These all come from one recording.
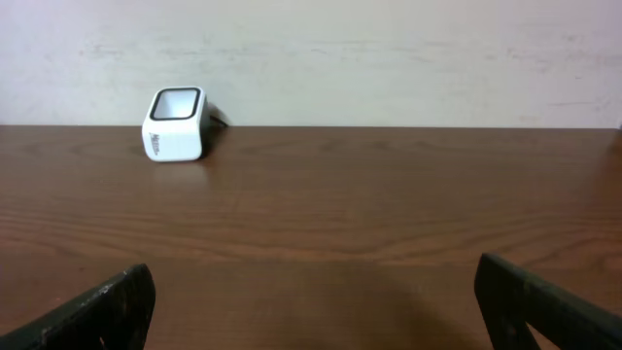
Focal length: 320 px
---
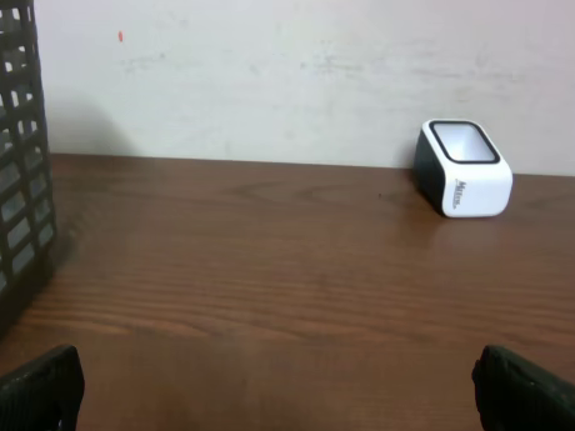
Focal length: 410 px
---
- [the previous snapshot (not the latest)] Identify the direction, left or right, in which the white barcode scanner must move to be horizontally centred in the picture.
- right
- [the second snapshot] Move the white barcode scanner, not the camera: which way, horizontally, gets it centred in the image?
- left
